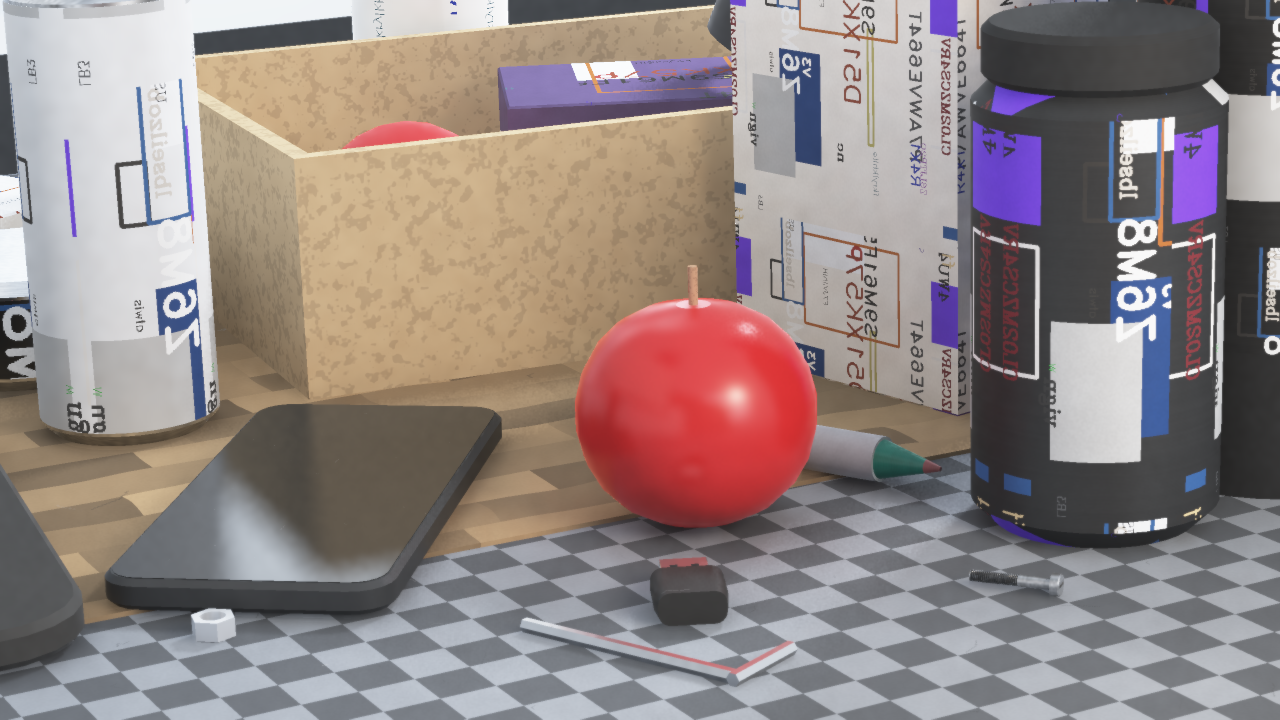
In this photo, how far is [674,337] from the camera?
741mm

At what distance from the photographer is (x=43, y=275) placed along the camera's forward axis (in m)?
0.84

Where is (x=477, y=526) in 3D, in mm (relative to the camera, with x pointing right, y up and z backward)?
(-43, -44, -770)

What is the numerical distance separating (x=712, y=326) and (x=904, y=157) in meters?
0.13

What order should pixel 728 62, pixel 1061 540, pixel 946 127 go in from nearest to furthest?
1. pixel 1061 540
2. pixel 946 127
3. pixel 728 62

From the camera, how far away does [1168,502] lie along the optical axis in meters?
0.74

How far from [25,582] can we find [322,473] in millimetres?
106

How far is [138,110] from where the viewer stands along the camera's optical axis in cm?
82.3

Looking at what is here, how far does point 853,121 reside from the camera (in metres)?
0.86

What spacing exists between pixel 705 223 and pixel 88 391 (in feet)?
0.68

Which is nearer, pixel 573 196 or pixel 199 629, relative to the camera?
pixel 199 629

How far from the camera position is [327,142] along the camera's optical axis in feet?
3.54

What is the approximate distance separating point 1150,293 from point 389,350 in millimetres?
270

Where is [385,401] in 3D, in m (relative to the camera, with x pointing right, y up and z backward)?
(-0.077, -0.013, -0.886)

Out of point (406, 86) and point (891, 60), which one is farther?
point (406, 86)

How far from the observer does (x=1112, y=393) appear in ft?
2.38

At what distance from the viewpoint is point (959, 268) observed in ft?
2.76

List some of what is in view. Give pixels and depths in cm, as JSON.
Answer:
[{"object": "phone", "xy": [309, 511], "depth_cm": 76.1}, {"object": "bolt", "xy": [1021, 580], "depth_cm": 71.2}]
